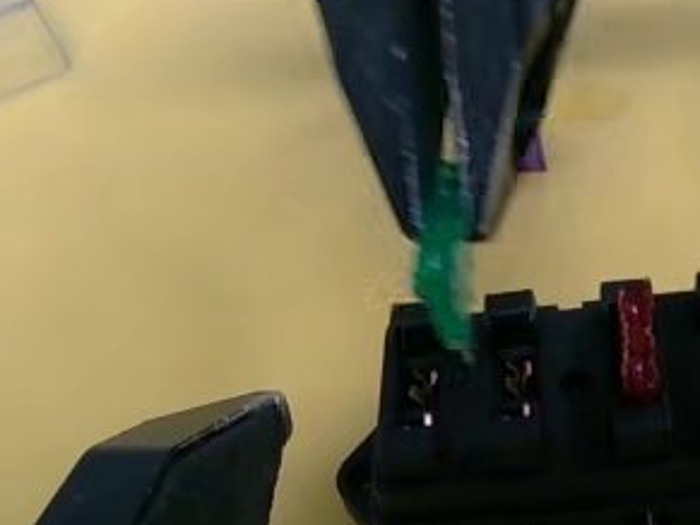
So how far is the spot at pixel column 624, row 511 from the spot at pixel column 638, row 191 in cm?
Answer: 9.3 centimeters.
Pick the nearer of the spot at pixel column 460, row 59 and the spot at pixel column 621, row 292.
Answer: The spot at pixel column 460, row 59.
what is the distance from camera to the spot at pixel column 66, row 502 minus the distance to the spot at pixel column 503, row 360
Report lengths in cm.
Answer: -6.3 centimeters.
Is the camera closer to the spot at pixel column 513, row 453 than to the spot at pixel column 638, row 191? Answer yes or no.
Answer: Yes.
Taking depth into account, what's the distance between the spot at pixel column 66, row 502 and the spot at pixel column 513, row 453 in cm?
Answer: 6.8 centimeters.
